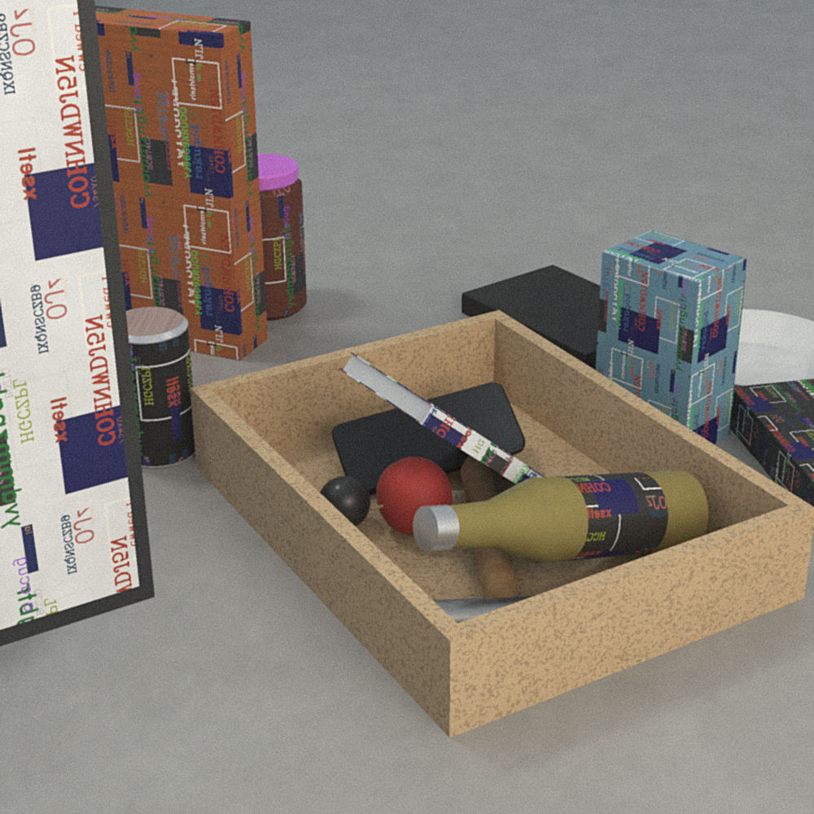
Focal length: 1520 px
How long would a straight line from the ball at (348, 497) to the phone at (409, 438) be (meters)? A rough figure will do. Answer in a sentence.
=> The distance from the ball at (348, 497) to the phone at (409, 438) is 0.1m.
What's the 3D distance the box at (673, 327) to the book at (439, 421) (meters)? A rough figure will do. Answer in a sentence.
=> distance from the box at (673, 327) to the book at (439, 421) is roughly 0.3m
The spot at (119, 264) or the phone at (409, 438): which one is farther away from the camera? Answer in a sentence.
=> Of the two, the spot at (119, 264) and the phone at (409, 438), the farther is the phone at (409, 438).
